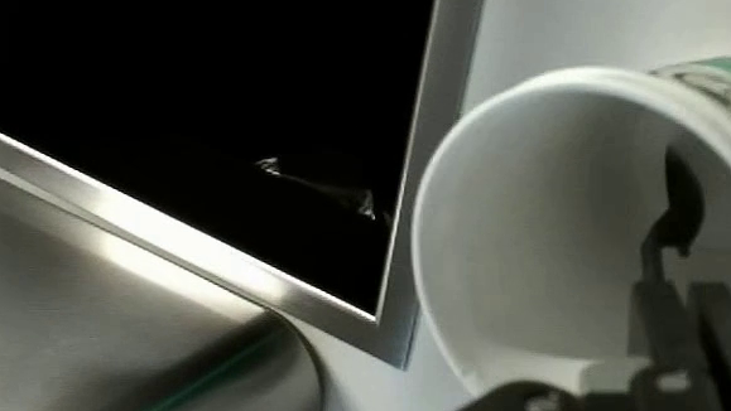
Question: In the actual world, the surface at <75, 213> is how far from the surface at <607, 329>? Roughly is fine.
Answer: 32 centimetres

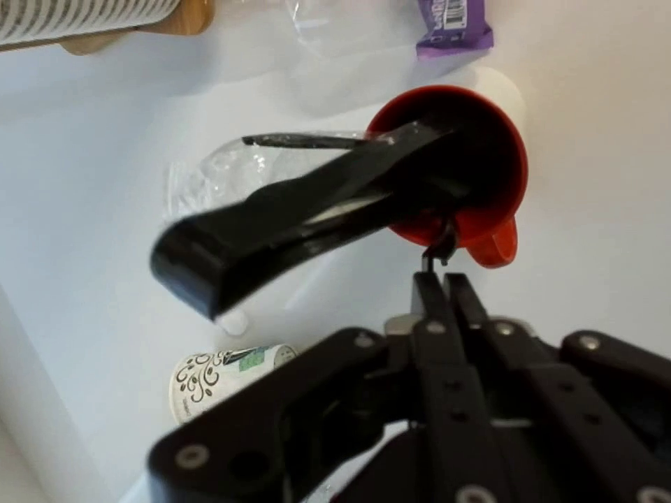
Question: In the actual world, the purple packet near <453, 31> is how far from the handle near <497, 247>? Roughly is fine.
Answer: 14 centimetres

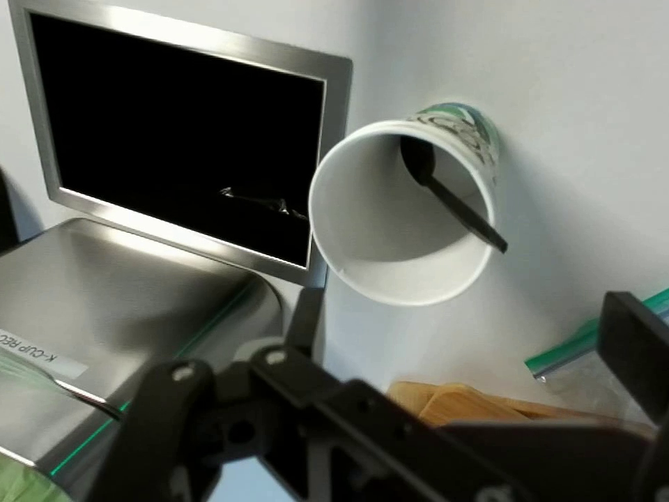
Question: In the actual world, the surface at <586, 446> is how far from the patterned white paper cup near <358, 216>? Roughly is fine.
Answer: 20 centimetres

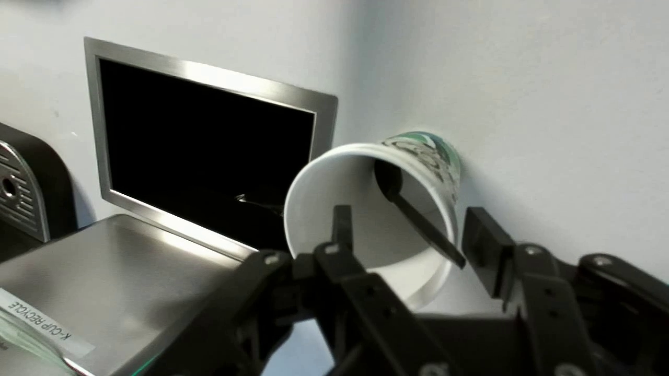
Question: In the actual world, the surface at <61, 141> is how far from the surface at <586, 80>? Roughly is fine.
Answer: 55 centimetres

